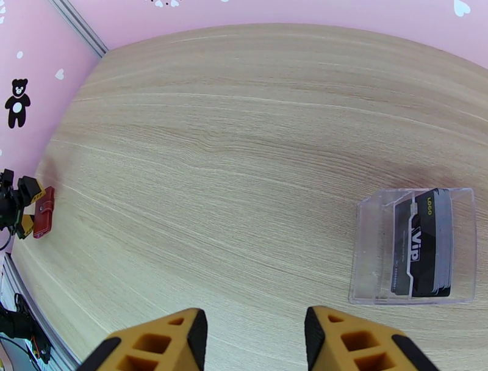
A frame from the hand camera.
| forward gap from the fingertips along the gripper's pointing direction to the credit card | 3 inches |
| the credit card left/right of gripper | right |
